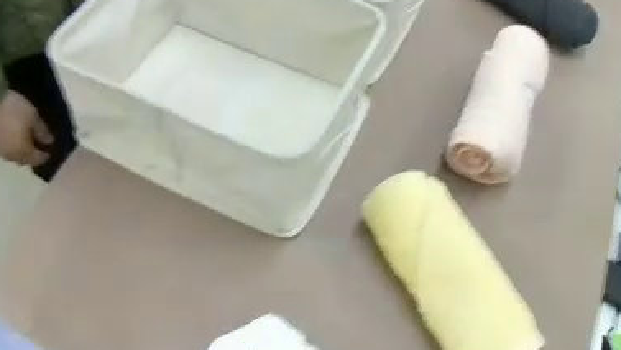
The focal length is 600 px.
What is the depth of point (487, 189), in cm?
67.1
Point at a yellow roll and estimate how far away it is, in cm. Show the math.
Location: (477, 316)
Opposite edges: (415, 300), (493, 255)
Size in the image = √((493 - 415)² + (300 - 255)²) = 90 px
Real size ≈ 8.4 cm
Depth = focal length × real size / size in the image = 600 × 8.4 / 90 = 56.0 cm
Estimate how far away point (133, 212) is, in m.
0.578
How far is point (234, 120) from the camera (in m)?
0.651
